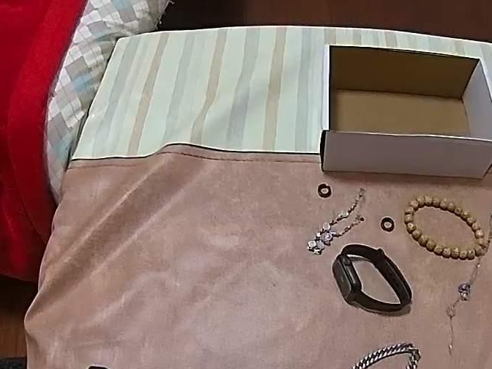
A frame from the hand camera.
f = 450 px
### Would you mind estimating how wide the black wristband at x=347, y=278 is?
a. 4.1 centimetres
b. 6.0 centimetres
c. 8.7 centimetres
b.

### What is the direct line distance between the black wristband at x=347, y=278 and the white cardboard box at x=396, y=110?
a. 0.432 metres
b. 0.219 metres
b.

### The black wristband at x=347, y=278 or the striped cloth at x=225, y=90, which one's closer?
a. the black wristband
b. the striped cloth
a.

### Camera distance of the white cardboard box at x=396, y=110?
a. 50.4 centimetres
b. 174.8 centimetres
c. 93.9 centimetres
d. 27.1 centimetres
a.

